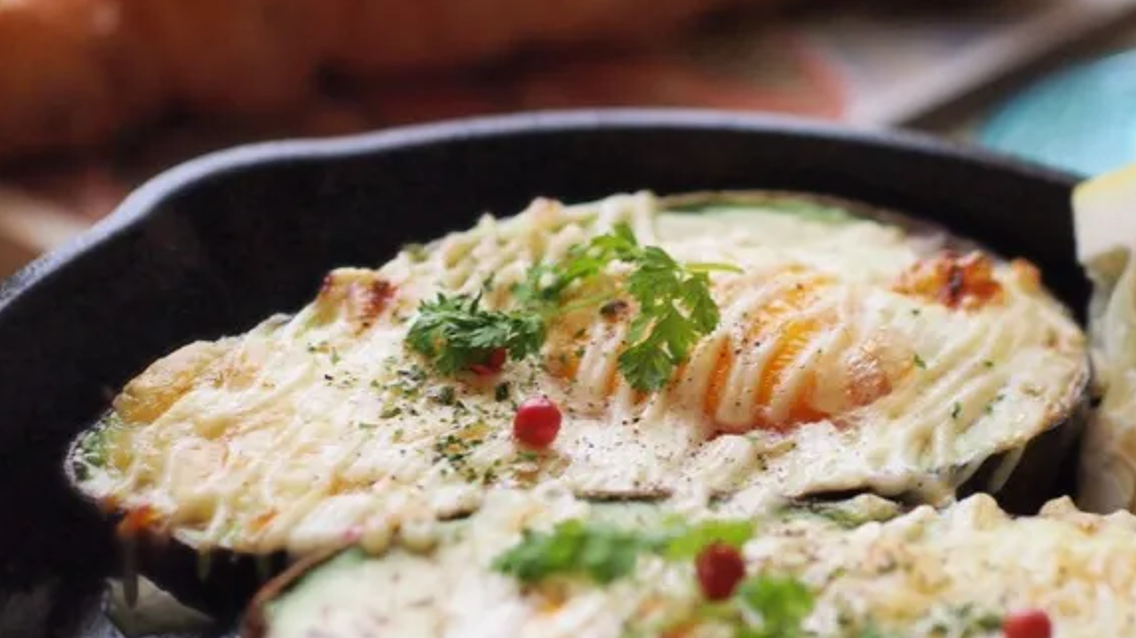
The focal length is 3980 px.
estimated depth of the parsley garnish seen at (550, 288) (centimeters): 41.8
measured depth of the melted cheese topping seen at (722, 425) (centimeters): 41.0
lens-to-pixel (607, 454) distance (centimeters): 40.4
